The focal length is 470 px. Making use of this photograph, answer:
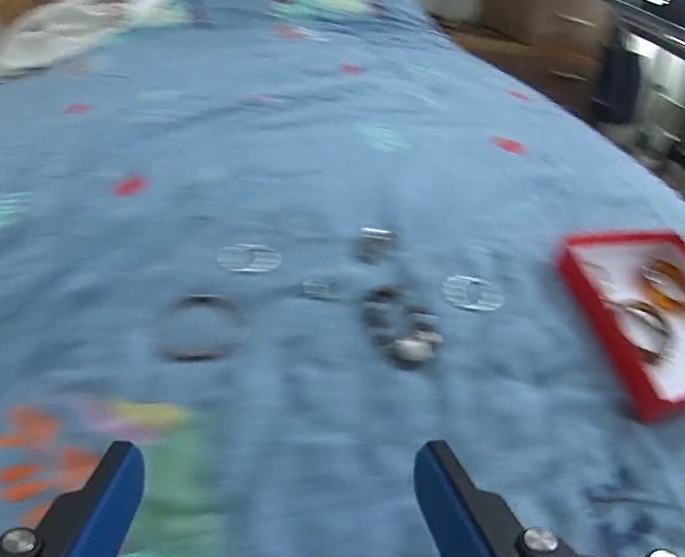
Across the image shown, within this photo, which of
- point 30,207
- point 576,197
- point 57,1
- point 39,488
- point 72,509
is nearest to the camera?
point 72,509

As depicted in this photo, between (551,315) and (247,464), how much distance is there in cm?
29.6

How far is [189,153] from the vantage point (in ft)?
1.91

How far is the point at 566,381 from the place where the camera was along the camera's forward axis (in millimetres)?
352

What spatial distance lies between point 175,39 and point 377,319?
1073 millimetres

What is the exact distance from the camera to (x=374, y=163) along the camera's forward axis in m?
0.58

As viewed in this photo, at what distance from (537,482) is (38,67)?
4.692 feet

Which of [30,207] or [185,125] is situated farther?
[185,125]

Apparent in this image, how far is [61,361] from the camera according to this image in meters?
0.33

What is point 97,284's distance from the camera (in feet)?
1.29

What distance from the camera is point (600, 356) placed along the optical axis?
372mm

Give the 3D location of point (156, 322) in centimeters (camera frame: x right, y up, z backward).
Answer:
(-15.7, -3.6, -37.1)

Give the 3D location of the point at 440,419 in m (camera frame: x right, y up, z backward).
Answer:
(0.074, -0.101, -0.327)

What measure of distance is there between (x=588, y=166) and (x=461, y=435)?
1.773 ft

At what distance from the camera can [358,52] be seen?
3.315 feet

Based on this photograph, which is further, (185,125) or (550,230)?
(185,125)

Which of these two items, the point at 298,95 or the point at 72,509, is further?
the point at 298,95

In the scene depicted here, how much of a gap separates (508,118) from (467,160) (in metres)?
0.24

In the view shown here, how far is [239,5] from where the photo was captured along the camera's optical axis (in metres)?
1.23

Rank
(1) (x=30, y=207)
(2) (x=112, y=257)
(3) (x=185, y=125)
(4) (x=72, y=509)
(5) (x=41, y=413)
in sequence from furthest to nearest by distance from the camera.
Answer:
1. (3) (x=185, y=125)
2. (1) (x=30, y=207)
3. (2) (x=112, y=257)
4. (5) (x=41, y=413)
5. (4) (x=72, y=509)

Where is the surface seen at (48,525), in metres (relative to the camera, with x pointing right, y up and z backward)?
(-0.055, -0.046, -0.066)

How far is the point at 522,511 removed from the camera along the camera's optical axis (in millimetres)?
275

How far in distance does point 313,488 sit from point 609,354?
0.950ft
